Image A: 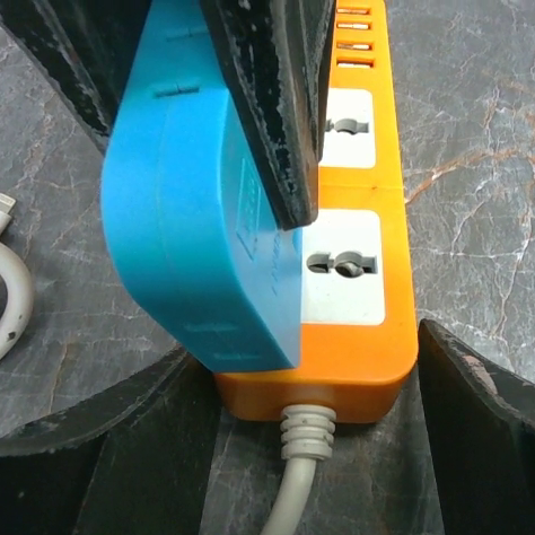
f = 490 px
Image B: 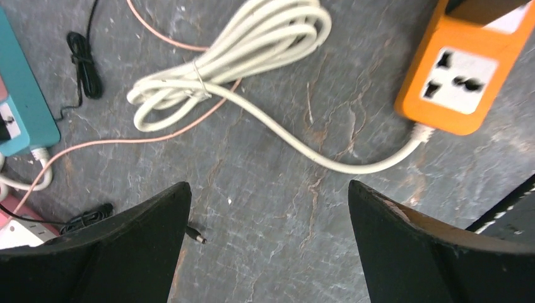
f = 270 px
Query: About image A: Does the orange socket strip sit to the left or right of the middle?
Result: right
